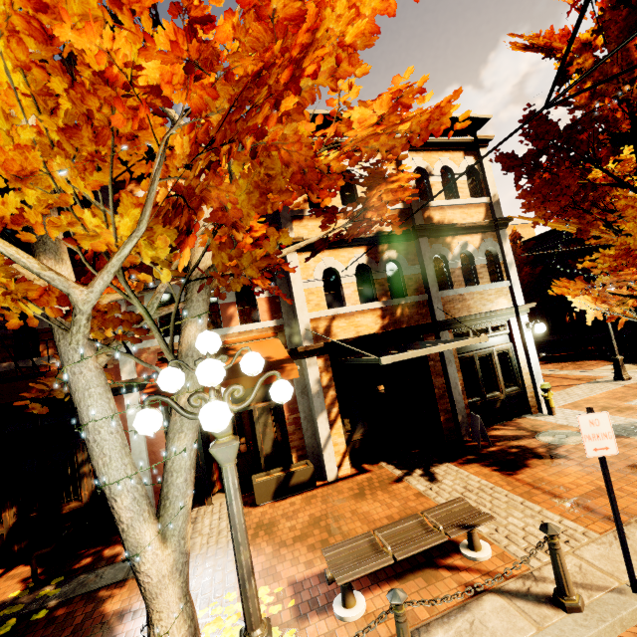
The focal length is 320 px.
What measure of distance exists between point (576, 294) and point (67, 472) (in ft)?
40.6

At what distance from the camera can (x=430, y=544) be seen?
412cm

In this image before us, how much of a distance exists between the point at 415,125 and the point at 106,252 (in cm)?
329

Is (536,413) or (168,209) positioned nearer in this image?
(168,209)

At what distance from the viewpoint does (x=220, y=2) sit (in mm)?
2025

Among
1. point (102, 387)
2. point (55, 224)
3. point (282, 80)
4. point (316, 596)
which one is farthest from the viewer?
point (316, 596)

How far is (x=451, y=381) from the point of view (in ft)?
29.8

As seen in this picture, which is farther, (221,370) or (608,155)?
(608,155)

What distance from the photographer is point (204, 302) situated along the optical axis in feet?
13.5

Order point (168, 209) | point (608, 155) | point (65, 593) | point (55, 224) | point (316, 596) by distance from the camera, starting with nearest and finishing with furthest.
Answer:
point (168, 209) < point (55, 224) < point (316, 596) < point (65, 593) < point (608, 155)

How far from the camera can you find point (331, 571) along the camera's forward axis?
401 centimetres

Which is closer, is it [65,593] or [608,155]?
[65,593]

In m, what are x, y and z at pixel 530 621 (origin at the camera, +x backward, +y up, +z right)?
(-3.45, -3.29, 2.30)

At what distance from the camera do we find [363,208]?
4887mm

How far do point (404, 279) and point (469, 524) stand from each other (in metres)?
6.43

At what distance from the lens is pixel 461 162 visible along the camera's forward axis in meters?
10.4

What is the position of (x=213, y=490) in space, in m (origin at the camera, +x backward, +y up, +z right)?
(-8.78, -4.73, -2.90)

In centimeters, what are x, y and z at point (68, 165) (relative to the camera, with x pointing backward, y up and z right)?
(-262, 125, -206)

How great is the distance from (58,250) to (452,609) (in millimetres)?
6023

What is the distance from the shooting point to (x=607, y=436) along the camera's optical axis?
3.64 metres

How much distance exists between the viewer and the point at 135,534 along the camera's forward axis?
3229mm

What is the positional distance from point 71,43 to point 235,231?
169 centimetres

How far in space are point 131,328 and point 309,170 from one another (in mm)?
2464
